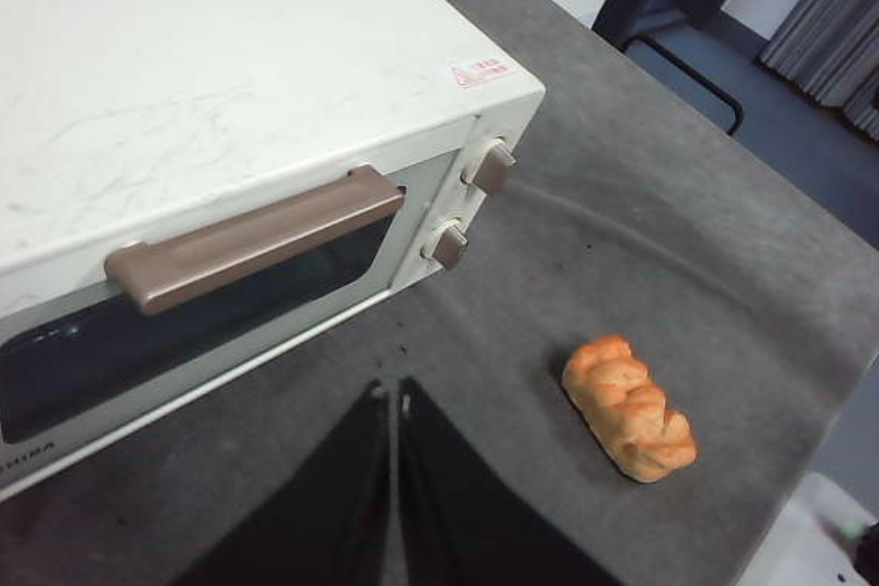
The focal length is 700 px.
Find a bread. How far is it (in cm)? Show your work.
Position in the image: (628, 405)
Opposite edges: (594, 437), (659, 386)
Size in the image = sqrt((659 - 594)^2 + (437 - 386)^2) = 83 px
Physical size ≈ 6.0 cm
Distance from the camera = focal length * physical size / size in the image = 700 * 6.0 / 83 = 50.6 cm
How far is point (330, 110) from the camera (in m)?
0.34
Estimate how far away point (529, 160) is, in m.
0.75
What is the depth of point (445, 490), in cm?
8.2
